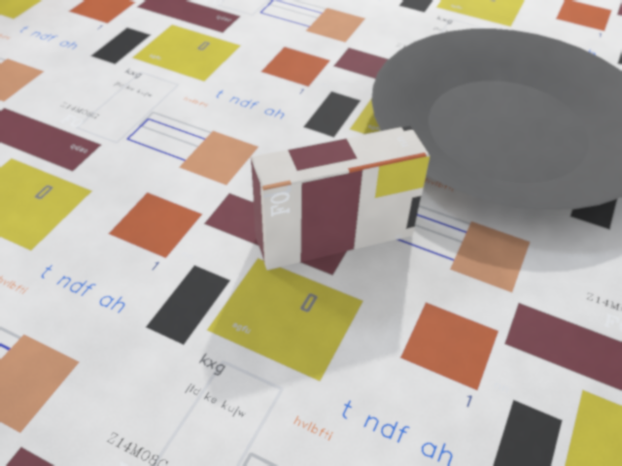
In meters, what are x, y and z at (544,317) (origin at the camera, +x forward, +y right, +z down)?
(0.342, 0.123, 0.045)

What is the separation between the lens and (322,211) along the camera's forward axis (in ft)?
1.102

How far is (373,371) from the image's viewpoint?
31.9cm

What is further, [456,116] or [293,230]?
[456,116]

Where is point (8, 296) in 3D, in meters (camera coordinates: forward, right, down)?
(0.344, -0.160, 0.034)

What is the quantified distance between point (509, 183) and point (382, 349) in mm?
144

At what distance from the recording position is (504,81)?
1.554 ft

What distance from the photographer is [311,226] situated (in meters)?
0.343

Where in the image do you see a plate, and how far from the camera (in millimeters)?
(509,116), 447 millimeters

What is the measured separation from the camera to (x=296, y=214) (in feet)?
1.088

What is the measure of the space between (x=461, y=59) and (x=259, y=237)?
223 millimetres

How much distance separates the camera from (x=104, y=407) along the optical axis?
11.95 inches

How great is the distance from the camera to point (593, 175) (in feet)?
1.317

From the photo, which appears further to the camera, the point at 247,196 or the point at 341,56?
the point at 341,56

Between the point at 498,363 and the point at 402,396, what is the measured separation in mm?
53

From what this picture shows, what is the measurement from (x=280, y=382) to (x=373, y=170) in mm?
114

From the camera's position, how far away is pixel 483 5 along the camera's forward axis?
0.552 m

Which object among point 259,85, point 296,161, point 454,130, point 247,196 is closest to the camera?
point 296,161
